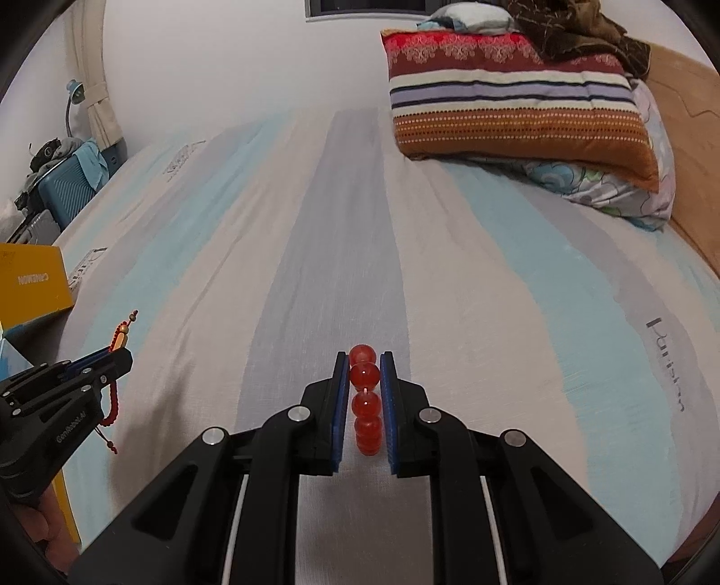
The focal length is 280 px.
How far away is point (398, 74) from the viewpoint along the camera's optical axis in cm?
51.9

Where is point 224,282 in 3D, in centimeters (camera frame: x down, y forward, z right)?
(-1.3, 30.9, -17.7)

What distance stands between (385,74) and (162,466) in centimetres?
114.9

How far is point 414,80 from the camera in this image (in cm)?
50.5

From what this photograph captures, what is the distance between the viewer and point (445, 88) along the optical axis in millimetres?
479

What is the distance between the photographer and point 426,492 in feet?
0.51

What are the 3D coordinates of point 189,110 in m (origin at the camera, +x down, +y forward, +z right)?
(-0.749, 0.772, -0.731)

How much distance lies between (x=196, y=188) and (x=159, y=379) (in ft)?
1.71

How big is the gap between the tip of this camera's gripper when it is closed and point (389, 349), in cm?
11.5

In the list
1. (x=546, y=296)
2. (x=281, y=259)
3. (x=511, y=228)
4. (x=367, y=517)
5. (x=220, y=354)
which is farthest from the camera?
(x=511, y=228)

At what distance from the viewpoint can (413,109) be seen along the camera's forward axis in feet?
1.74

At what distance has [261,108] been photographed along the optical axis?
2.723 ft

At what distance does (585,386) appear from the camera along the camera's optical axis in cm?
19.3

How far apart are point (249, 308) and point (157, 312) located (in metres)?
0.14

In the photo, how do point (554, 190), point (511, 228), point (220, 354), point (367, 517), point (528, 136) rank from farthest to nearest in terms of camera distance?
point (554, 190), point (528, 136), point (511, 228), point (220, 354), point (367, 517)

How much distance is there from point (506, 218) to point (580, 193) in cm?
26.6

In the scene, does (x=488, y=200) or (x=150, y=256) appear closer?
(x=150, y=256)

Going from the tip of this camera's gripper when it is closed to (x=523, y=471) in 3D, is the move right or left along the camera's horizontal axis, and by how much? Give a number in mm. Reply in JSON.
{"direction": "right", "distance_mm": 36}

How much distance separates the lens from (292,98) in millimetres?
818

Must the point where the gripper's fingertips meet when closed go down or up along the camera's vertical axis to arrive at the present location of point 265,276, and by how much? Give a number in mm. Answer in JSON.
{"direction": "up", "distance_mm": 56}

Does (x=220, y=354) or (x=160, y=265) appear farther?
(x=160, y=265)

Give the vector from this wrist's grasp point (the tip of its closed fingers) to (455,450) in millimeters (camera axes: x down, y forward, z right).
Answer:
(3, -70, 21)

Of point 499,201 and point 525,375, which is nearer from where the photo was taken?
point 525,375

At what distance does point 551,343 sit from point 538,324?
2.6 cm

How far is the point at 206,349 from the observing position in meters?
0.24

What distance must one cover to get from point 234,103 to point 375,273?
1.01 meters

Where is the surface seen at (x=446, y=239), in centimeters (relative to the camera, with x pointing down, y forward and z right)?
(-7.3, 36.2, 10.6)
